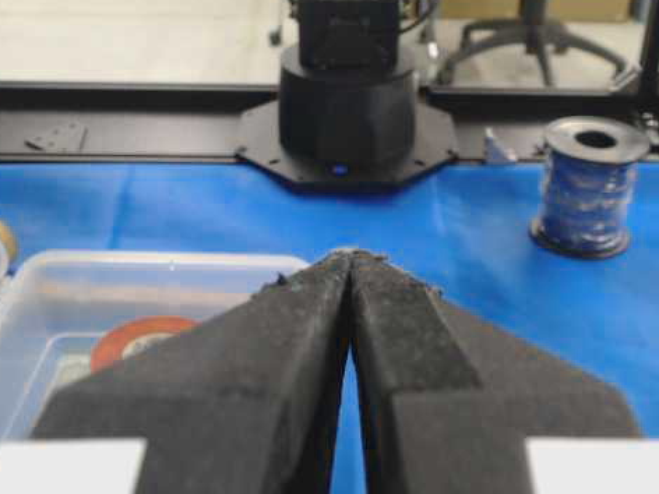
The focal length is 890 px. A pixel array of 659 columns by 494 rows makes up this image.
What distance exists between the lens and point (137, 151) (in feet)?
2.69

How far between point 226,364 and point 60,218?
0.64 metres

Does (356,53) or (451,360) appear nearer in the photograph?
(451,360)

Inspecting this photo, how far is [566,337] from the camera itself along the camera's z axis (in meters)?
0.58

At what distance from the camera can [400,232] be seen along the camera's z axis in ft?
2.27

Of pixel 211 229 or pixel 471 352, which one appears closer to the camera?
pixel 471 352

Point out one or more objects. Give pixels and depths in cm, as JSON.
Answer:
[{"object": "box", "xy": [122, 279], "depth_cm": 54.5}]

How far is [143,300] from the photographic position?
549 millimetres

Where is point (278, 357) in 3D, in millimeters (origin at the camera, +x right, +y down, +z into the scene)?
(-6, 13, 106)

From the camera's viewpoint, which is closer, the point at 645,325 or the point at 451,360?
the point at 451,360

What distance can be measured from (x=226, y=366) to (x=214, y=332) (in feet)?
0.04

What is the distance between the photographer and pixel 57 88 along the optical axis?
911 mm

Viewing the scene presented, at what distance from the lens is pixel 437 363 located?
0.10m

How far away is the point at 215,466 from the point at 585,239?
60.8 centimetres

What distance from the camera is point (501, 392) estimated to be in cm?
9.3

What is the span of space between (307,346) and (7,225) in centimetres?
63.7

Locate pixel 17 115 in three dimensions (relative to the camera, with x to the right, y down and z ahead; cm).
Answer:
(-31.2, -13.2, 89.0)

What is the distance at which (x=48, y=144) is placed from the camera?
0.83 metres
